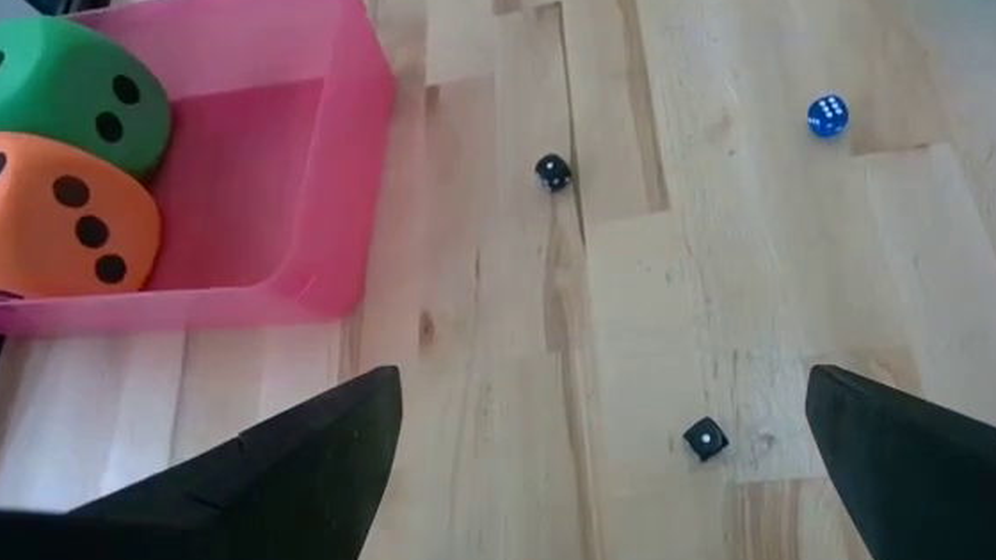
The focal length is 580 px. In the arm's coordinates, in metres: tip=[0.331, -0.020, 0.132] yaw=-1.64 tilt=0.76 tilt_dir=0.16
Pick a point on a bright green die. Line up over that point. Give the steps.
Bright green die: at (72, 91)
Going straight down, the gripper lands at: (657, 461)
Error right in the picture ≈ -0.303 m
Error up in the picture ≈ 0.195 m
Picture right, in the arm's axes = (cos(yaw), sin(yaw)) = (cos(-1.64), sin(-1.64)) = (-0.069, -0.998)
Picture up, in the arm's axes = (-sin(yaw), cos(yaw)) = (0.998, -0.069)
Move = error right × picture right + error up × picture up = -0.303 × (-0.069, -0.998) + 0.195 × (0.998, -0.069) = (0.216, 0.289) m
Goal = tip + move = (0.331, -0.020) + (0.216, 0.289) = (0.547, 0.269) m
Length of the move = √(0.216² + 0.289²) = 0.361 m
Lined up already (within 0.02 m)? 0.361 ≥ 0.02, so no
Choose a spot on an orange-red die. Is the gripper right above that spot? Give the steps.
Orange-red die: at (72, 217)
Going straight down, the gripper lands at: (657, 461)
Error right in the picture ≈ -0.285 m
Error up in the picture ≈ 0.120 m
Picture right, in the arm's axes = (cos(yaw), sin(yaw)) = (cos(-1.64), sin(-1.64)) = (-0.069, -0.998)
Picture up, in the arm's axes = (-sin(yaw), cos(yaw)) = (0.998, -0.069)
Move = error right × picture right + error up × picture up = -0.285 × (-0.069, -0.998) + 0.120 × (0.998, -0.069) = (0.139, 0.276) m
Goal = tip + move = (0.331, -0.020) + (0.139, 0.276) = (0.470, 0.256) m
Length of the move = √(0.139² + 0.276²) = 0.309 m
Lined up (within 0.02 m)? 0.309 ≥ 0.02, so no
